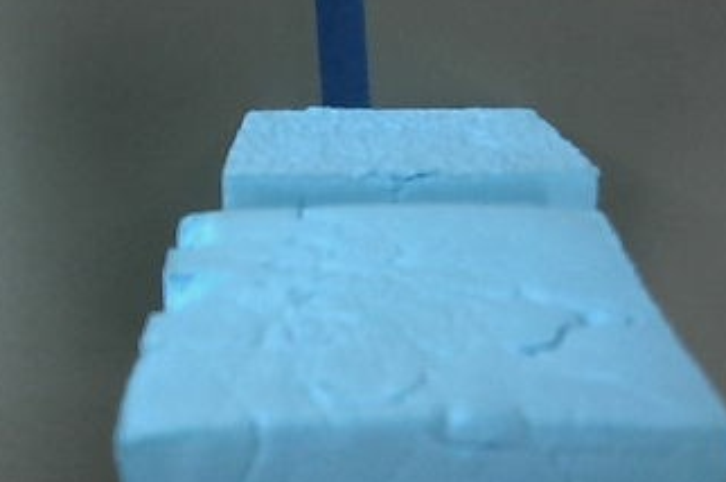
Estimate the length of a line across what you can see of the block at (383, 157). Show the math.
True size ≈ 6.7 cm
Endpoints: (228, 157), (582, 157)
Apparent size = 582 − 228 = 354 px
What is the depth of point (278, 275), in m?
0.13
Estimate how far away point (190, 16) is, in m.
0.21
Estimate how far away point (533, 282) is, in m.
0.13
